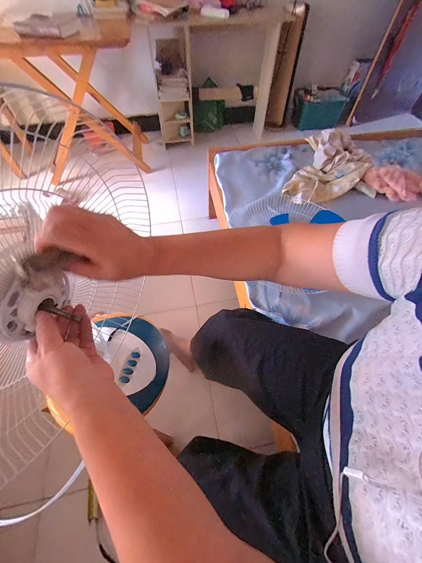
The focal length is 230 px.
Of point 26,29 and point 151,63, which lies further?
point 151,63

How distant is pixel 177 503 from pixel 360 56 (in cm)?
262.1

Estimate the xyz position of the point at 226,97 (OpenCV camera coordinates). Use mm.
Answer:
(118, -1382, 1748)

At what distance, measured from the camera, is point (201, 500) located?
236 millimetres

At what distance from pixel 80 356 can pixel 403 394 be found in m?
0.34

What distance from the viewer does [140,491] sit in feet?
0.69

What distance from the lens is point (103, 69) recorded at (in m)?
1.59

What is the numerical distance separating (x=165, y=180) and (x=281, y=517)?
1734 millimetres

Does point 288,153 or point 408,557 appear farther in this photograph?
point 288,153

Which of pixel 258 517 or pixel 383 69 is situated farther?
pixel 383 69

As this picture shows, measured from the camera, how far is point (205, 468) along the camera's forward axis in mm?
435

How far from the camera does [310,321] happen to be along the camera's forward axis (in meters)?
0.68

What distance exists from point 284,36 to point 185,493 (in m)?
2.05

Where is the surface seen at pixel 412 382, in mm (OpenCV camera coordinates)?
(198, 99, 229)

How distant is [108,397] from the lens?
244 mm

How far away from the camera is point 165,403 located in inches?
41.32

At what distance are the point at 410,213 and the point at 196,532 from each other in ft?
1.15

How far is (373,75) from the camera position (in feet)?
6.06

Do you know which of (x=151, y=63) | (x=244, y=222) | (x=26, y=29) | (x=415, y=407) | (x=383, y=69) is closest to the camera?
(x=415, y=407)

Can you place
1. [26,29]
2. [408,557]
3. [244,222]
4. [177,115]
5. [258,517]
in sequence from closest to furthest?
[408,557], [258,517], [244,222], [26,29], [177,115]

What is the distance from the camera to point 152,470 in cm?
22.6

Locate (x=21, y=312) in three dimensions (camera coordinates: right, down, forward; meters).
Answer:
(-0.214, 0.034, 0.263)

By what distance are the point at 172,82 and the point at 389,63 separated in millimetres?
1764
